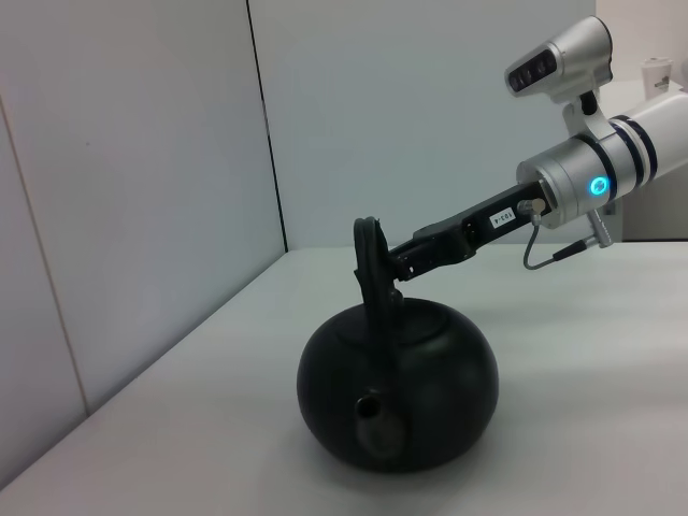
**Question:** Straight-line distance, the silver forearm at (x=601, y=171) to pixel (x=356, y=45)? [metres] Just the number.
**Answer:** 0.430

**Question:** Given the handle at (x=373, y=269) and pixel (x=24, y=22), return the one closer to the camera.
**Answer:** handle at (x=373, y=269)

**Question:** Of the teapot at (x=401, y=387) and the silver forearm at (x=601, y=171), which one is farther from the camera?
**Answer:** silver forearm

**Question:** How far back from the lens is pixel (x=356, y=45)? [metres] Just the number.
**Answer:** 0.810

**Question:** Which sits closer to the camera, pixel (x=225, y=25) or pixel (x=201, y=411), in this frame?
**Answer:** pixel (x=201, y=411)

